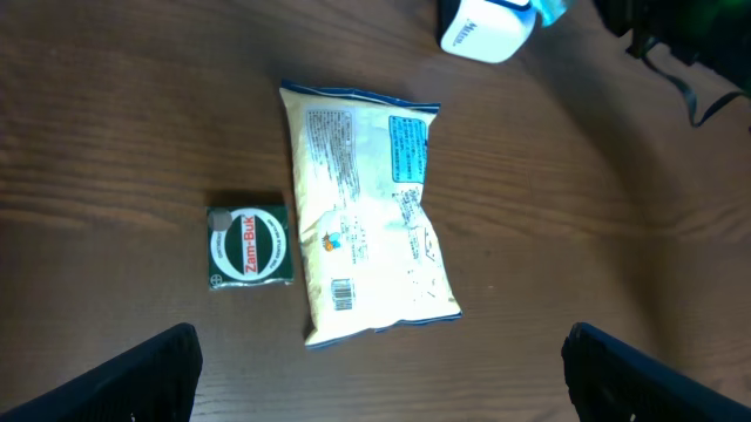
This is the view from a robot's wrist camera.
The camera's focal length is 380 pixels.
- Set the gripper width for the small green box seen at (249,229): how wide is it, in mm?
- approx. 60mm
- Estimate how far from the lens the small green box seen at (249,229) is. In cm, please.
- approx. 29.5cm
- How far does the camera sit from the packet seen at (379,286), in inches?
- approx. 11.9in
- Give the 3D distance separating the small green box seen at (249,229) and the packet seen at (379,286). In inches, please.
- approx. 4.4in
